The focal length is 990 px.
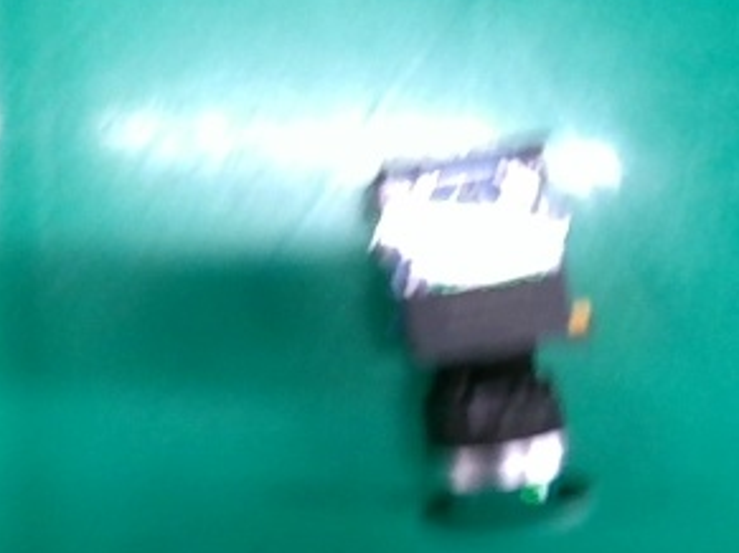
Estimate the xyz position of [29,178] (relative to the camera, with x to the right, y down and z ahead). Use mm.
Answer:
(-76, -22, 217)

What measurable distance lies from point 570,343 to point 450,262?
46mm

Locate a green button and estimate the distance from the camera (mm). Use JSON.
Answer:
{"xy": [483, 346], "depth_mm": 201}

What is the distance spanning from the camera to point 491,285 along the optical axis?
20.1 cm

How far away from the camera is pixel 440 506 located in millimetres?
229

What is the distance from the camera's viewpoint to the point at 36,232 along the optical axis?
218 millimetres

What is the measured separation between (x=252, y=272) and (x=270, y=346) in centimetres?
1.7

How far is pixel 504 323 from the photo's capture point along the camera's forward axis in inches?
7.91

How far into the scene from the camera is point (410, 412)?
227mm

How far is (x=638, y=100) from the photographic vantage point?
22.8cm

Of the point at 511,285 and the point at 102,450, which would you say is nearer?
the point at 511,285

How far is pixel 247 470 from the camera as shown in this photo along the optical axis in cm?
22.5

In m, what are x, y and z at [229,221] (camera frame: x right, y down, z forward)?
(-0.032, -0.012, 0.222)

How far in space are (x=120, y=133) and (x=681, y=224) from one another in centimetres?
12.7

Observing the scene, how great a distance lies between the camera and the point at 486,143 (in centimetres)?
22.6

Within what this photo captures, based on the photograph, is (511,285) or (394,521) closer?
(511,285)

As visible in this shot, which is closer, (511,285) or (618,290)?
(511,285)

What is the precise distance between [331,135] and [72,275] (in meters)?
0.07
